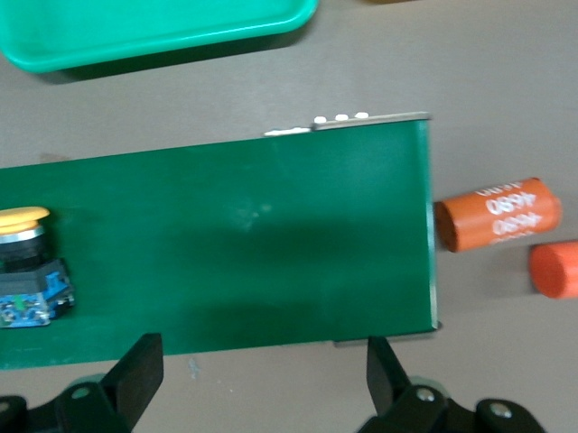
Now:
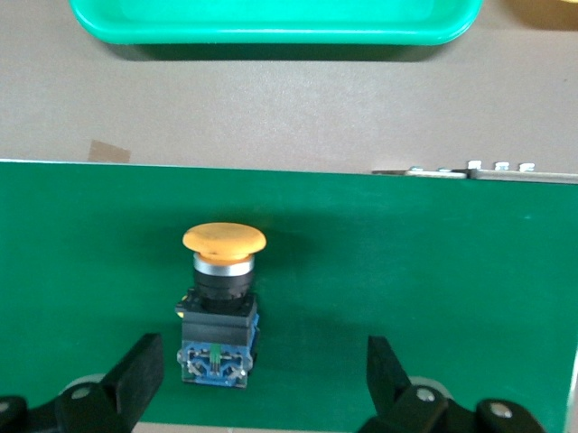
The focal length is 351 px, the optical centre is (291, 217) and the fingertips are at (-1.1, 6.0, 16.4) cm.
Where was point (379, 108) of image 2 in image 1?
[262, 89]
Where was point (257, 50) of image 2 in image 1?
[157, 59]
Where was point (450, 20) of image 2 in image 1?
[297, 9]
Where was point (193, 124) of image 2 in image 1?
[117, 127]
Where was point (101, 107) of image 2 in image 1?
[43, 126]
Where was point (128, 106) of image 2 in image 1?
[64, 121]
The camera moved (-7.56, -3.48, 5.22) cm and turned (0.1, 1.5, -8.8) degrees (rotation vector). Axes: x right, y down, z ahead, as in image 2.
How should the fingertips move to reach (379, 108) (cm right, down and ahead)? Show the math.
Match in image 1: (262, 89)
Lens distortion: small
Without the rotation = (262, 89) rotated by (-0.1, -1.5, 8.8) degrees = (273, 86)
Disparity in x = 273 - 379 = -106 px
Pixels from centre = 273 - 291 = -18 px
Depth = (focal length · move right - pixels from centre · move ahead) / disparity = (351 · (-7.56) - (-18) · 5.22) / (-106) = (-2653.56 - (-93.96)) / (-106) = -2559.6 / (-106) = 24.1 cm
Right of the camera = (x - centre x) · depth / focal length = (379 - 291) · 24.1 / 351 = 6.0 cm
Down from the camera = (y - centre y) · depth / focal length = (108 - 217) · 24.1 / 351 = -7.5 cm
Offset = (right, down, depth) - fingertips = (6.0, -7.5, 24.1) - (-1.1, 6.0, 16.4) = (7.1, -13.5, 7.7) cm
If I closed now, would that point be between the fingertips? no
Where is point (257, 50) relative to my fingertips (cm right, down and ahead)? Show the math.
Match in image 1: (157, 59)
Lens distortion: small
Without the rotation = (157, 59) rotated by (-0.1, -1.5, 8.8) degrees = (173, 39)
Disparity in x = 173 - 257 = -84 px
Pixels from centre = 173 - 291 = -118 px
Depth = (focal length · move right - pixels from centre · move ahead) / disparity = (351 · (-7.56) - (-118) · 5.22) / (-84) = (-2653.56 - (-615.96)) / (-84) = -2037.6 / (-84) = 24.3 cm
Right of the camera ≈ -2.3 cm
Down from the camera ≈ -11.7 cm
Offset = (right, down, depth) - fingertips = (-2.3, -11.7, 24.3) - (-1.1, 6.0, 16.4) = (-1.2, -17.7, 7.9) cm
If I closed now, would that point be between the fingertips? no
